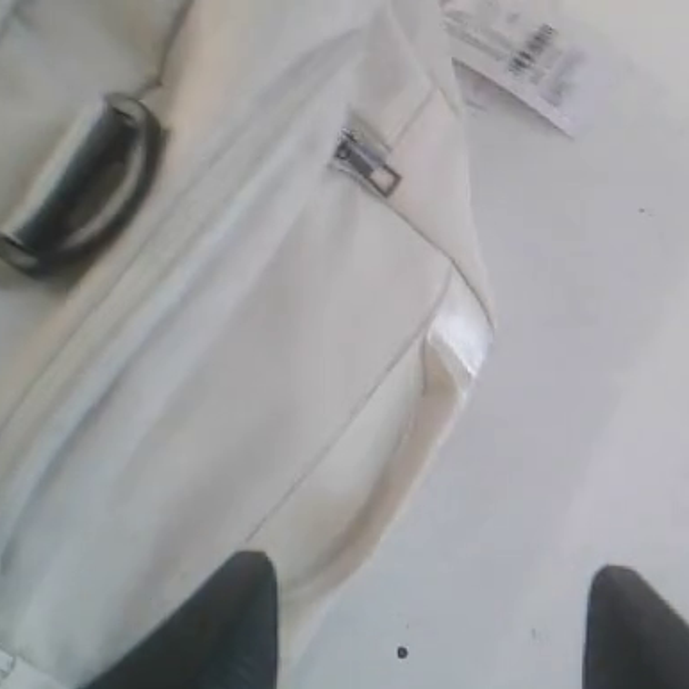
how far left right up down to get on the zipper slider at (359, 152)
Answer:
Left 0.025 m, up 0.039 m.
how far up or down should you move the gripper, in its own frame, to line up on the small paper label?
Answer:
Up 0.075 m.
sideways offset the small paper label vs gripper
Answer:
Right 0.053 m.
Please estimate how far the zipper slider at (359, 152) lies ahead of the gripper tips along its pointing axis.
Answer:
Roughly 0.247 m.
how far away is the small paper label from the camera in this shot
Answer:
Roughly 0.417 m.
